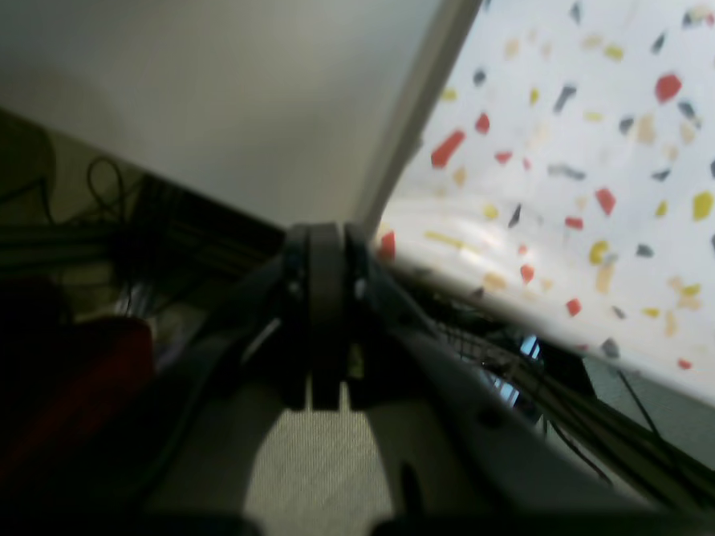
the point at <522, 439> further from lens than the point at <292, 180> -> No.
The point at <630, 213> is less than 4 inches from camera, true? -> No.
From where this photo was taken, how far away is the point at <342, 177> in inches? -> 8.8 inches.
What's the distance from my viewpoint to the point at <420, 11> in inches? -> 8.5 inches.
depth from camera for the point at <392, 193>
In inches, please. -> 8.4 inches.
Say the depth of the point at <558, 17>. In inches, please. -> 8.5 inches.
